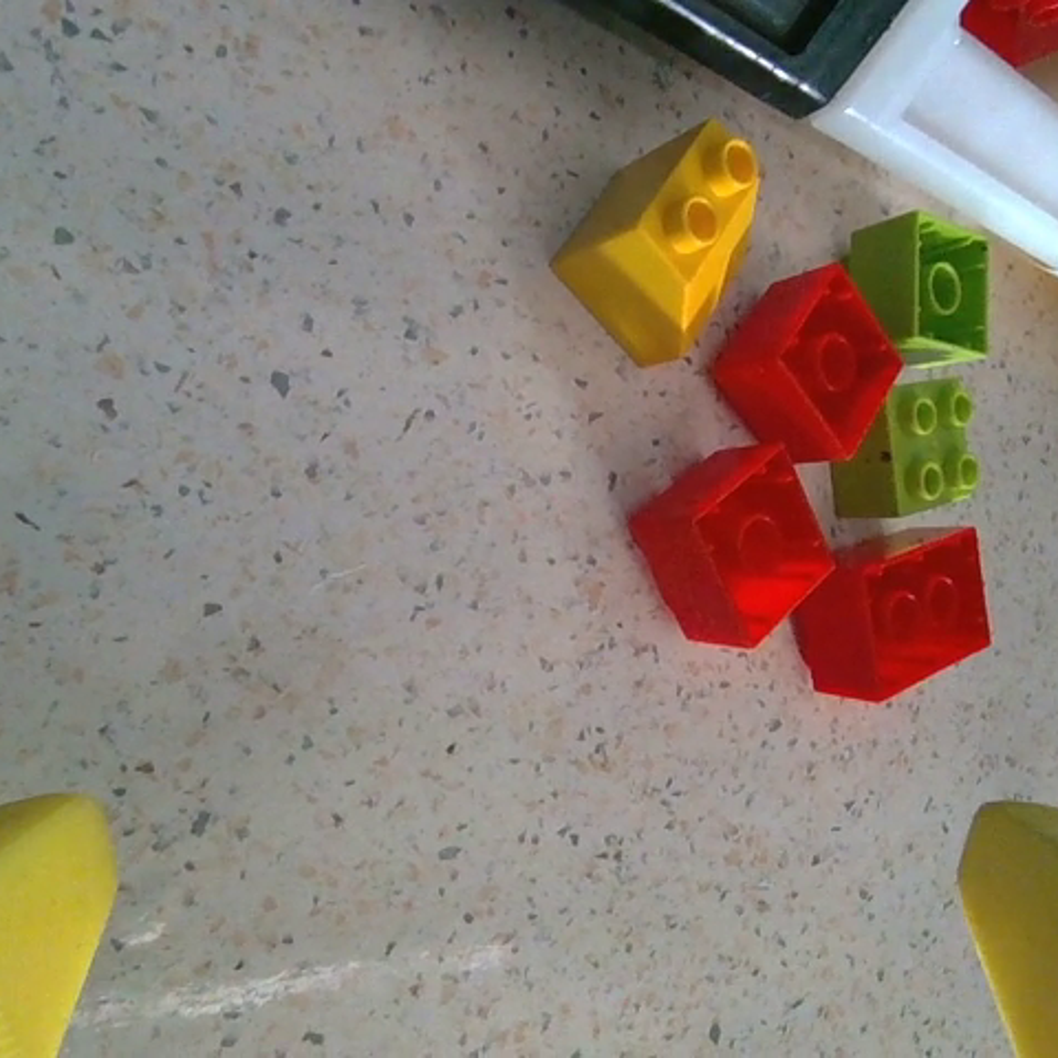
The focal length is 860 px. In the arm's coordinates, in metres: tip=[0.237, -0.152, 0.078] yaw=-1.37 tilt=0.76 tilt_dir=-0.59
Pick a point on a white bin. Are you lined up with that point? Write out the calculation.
White bin: at (964, 133)
Going straight down, the gripper lands at: (317, 733)
Gap right in the image ≈ 0.134 m
Gap up in the image ≈ 0.126 m
Image right, in the arm's axes = (cos(yaw), sin(yaw)) = (cos(-1.37), sin(-1.37)) = (0.199, -0.980)
Image up, in the arm's axes = (-sin(yaw), cos(yaw)) = (0.980, 0.199)
Move = gap right × image right + gap up × image up = 0.134 × (0.199, -0.980) + 0.126 × (0.980, 0.199) = (0.150, -0.106) m
New position = tip + move = (0.237, -0.152) + (0.150, -0.106) = (0.387, -0.258) m
Length of the move = √(0.150² + (-0.106)²) = 0.184 m
Lined up (within 0.02 m)? 0.184 ≥ 0.02, so no
